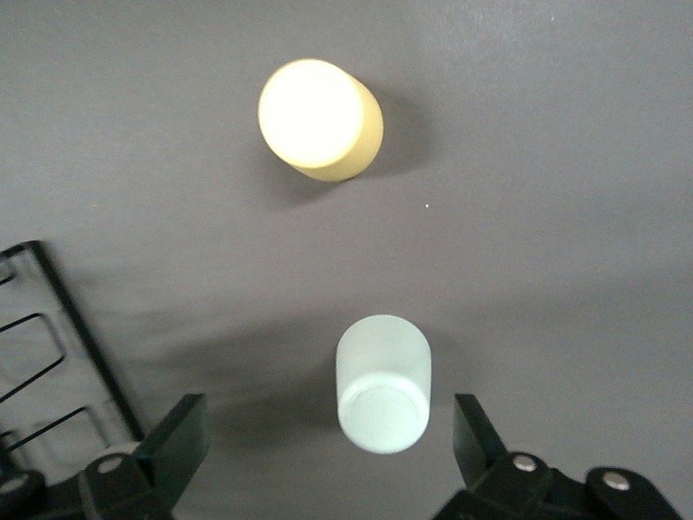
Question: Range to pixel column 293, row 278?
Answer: 13.0in

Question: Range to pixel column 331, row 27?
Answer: 11.5in

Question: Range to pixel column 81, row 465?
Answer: 14.8in

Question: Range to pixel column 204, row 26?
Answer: 11.6in

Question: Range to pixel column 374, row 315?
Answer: 13.2in

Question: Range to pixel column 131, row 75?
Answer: 12.0in

